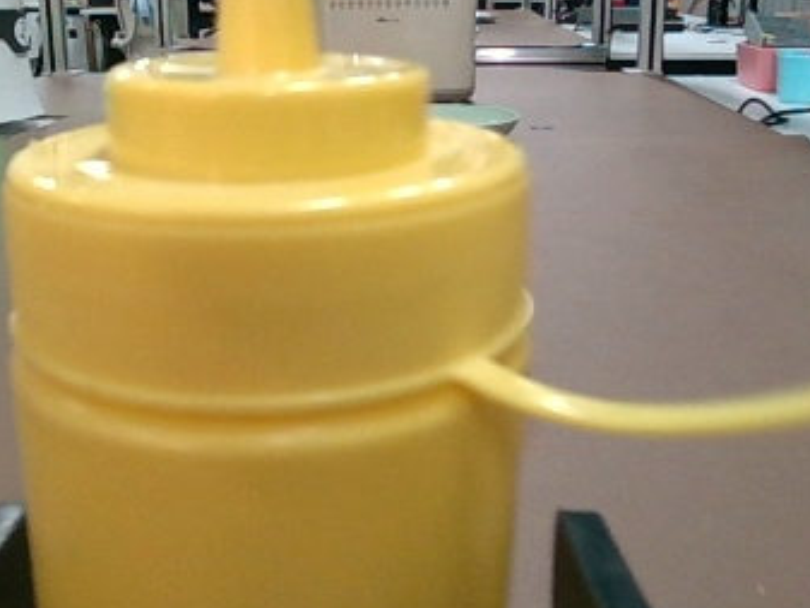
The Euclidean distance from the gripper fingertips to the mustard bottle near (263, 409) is 89 mm.
